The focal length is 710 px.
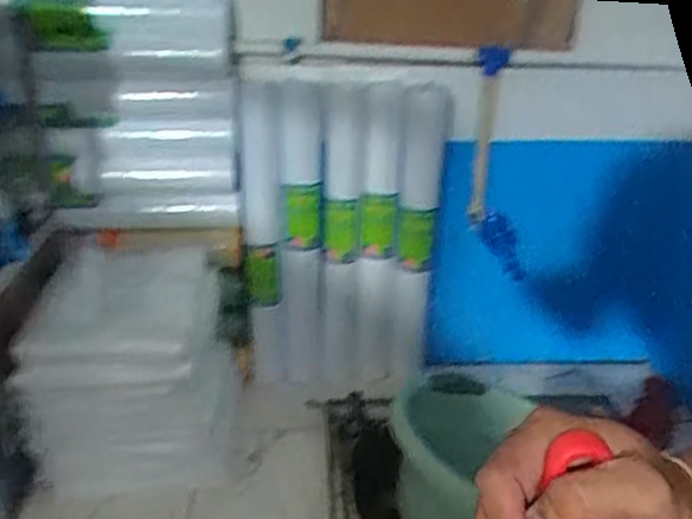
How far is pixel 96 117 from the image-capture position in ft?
3.105

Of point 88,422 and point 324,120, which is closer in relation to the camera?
point 88,422

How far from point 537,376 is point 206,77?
2.292 feet

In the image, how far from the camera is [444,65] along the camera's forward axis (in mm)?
1002

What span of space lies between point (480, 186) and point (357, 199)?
0.617ft

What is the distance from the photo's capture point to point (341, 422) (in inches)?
41.48

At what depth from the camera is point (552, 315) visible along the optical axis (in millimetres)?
1176

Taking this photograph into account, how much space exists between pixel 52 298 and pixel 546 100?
2.404 feet

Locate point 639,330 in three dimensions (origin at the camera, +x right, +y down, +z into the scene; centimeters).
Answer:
(48.4, 11.6, 117.2)

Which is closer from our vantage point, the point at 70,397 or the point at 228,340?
the point at 70,397

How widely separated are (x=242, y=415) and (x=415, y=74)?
55.8cm

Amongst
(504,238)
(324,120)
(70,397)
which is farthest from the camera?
(504,238)

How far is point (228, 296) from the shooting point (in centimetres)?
104.0

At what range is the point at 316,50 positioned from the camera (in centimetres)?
93.2

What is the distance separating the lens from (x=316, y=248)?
3.457 feet

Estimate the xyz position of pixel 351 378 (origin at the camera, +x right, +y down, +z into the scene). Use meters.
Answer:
(0.009, 0.191, 1.139)

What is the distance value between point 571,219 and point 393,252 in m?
0.293

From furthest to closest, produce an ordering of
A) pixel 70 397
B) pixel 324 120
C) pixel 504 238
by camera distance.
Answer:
pixel 504 238
pixel 324 120
pixel 70 397

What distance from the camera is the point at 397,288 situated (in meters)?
1.105

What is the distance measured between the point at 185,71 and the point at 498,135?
460 mm

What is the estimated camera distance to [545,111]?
3.448 ft

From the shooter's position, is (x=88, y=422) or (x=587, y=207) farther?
(x=587, y=207)

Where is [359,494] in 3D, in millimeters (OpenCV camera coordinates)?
(19, 322, 974)
